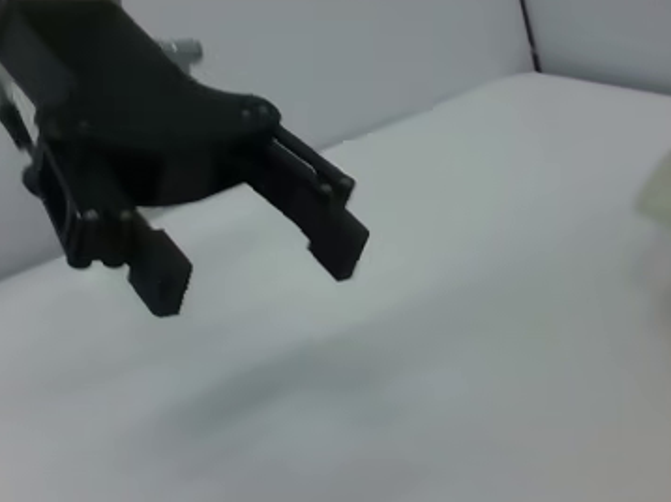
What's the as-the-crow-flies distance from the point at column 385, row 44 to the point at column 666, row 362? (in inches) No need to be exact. 19
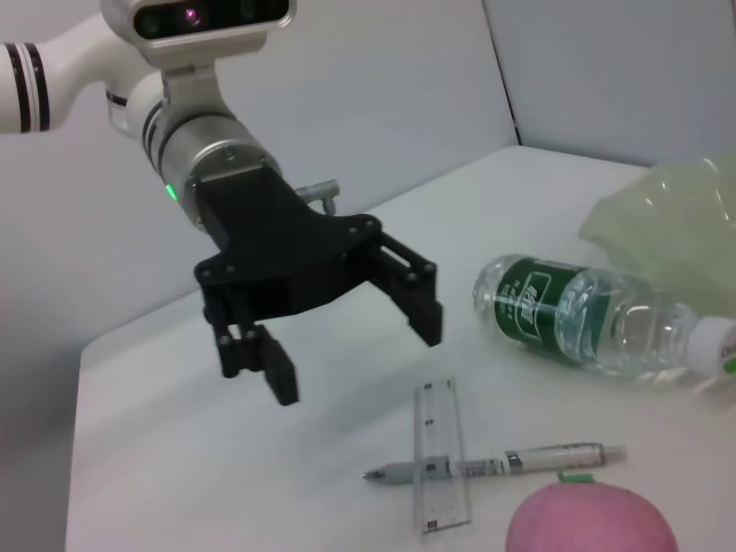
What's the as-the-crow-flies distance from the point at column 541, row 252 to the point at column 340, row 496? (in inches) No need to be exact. 12
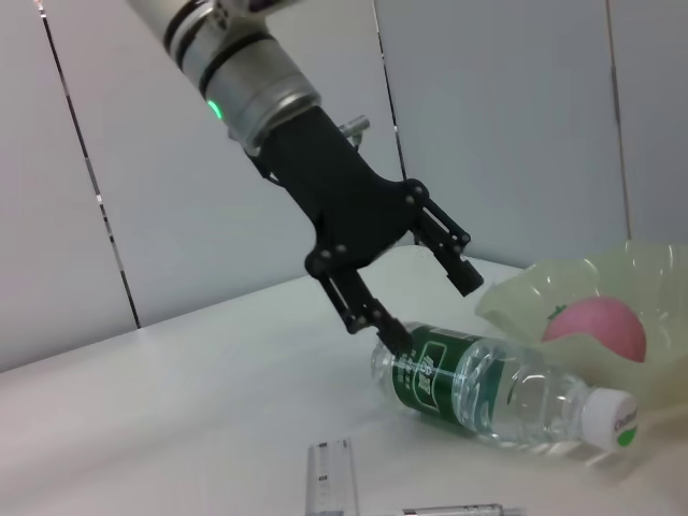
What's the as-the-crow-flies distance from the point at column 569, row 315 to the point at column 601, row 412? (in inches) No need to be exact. 4
